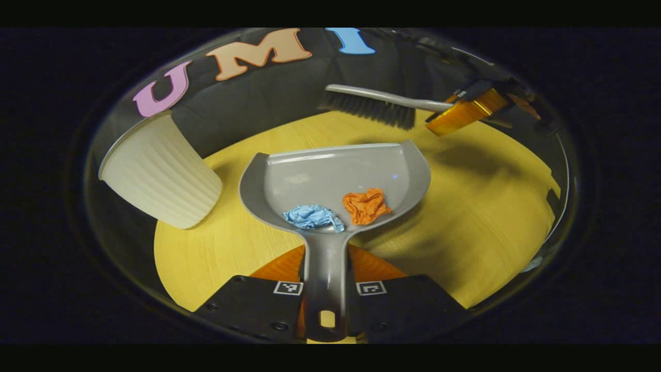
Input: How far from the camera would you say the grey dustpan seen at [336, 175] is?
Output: 19.6 cm
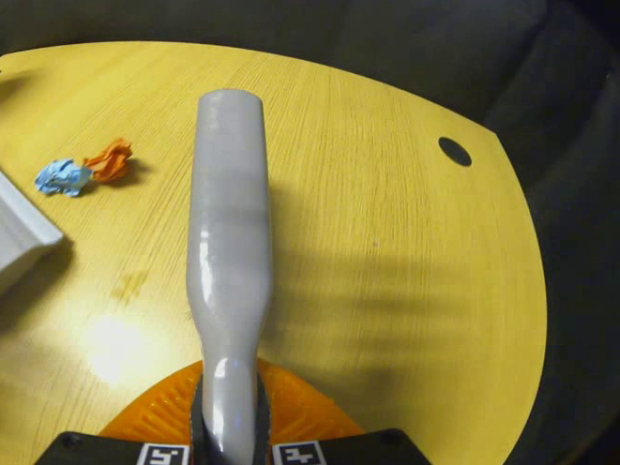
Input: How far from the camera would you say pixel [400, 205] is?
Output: 26.8 cm
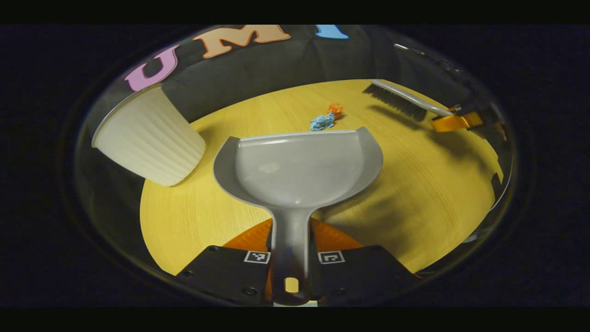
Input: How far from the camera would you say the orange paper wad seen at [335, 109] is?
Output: 27.3 cm
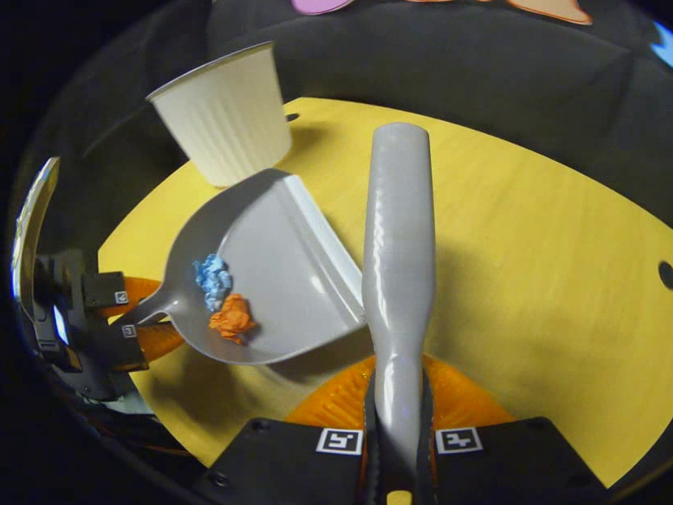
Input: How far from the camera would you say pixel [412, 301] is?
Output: 9.5 cm
